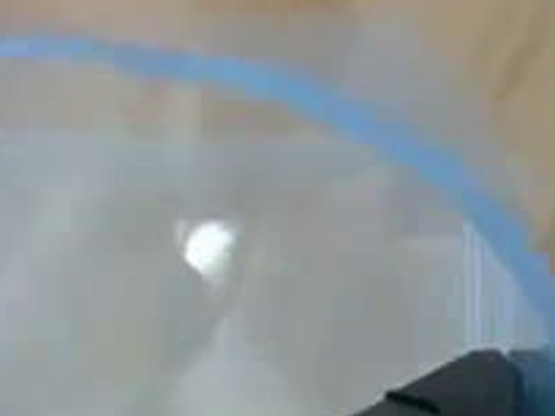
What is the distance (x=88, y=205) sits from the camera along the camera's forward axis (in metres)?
0.284

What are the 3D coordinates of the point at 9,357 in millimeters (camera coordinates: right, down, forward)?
(-80, 46, 283)

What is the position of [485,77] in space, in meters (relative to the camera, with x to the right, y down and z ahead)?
(0.071, -0.044, 0.292)

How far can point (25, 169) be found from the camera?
0.284 m

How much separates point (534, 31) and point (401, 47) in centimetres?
4.7

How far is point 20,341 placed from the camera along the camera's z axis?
0.928 ft

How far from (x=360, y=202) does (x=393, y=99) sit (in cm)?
3.6

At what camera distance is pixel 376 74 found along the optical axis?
0.292 metres

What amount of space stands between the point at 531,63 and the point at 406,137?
0.051 metres

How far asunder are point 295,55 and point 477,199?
7.6 cm

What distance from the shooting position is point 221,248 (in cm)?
28.5

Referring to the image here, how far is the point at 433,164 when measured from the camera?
29.1cm

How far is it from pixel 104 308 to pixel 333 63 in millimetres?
106

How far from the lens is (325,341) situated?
0.287 metres

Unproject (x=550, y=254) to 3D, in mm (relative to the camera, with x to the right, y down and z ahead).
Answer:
(94, 16, 292)

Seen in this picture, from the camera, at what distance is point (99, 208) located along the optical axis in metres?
0.284

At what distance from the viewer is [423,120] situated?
0.291m

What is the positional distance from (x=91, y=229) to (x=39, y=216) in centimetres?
1.6
